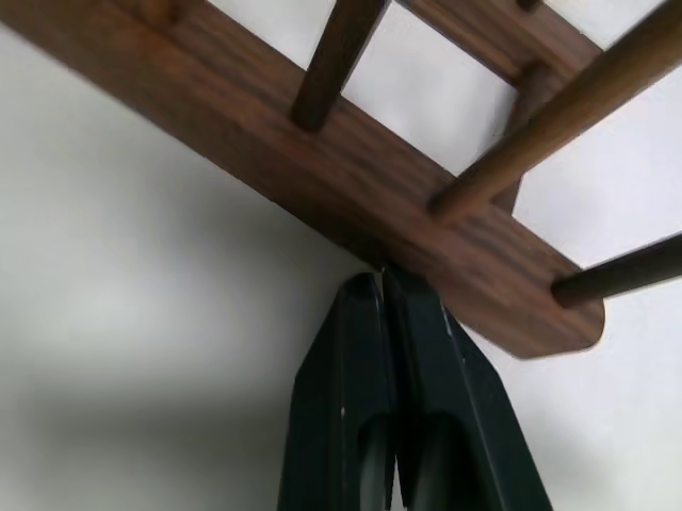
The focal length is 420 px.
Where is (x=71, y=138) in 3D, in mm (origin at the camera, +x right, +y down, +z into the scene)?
(-57, -25, 91)

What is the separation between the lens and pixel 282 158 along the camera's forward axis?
0.084m

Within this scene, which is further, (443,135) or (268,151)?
(443,135)

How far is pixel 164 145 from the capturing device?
0.097 meters

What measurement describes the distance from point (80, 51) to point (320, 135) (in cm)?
5.3

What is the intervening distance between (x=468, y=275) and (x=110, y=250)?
7.6 centimetres

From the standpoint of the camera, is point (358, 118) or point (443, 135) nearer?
point (358, 118)

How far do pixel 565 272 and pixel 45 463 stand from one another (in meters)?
0.114

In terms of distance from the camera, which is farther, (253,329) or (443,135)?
(443,135)

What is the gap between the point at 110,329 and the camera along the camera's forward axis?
0.084 meters

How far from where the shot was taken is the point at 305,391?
0.204ft

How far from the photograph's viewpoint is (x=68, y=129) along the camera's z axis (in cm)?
9.1

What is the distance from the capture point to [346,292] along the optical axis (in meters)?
0.075

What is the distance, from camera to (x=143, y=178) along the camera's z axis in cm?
9.4

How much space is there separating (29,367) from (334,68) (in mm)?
77

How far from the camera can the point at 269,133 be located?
8.3 cm

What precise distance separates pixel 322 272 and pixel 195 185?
3.5cm

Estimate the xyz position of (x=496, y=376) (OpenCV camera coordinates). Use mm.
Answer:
(25, 19, 64)

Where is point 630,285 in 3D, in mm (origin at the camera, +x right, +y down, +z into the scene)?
(58, 6, 82)

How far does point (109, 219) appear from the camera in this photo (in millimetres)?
89

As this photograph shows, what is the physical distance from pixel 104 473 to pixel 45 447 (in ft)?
0.037
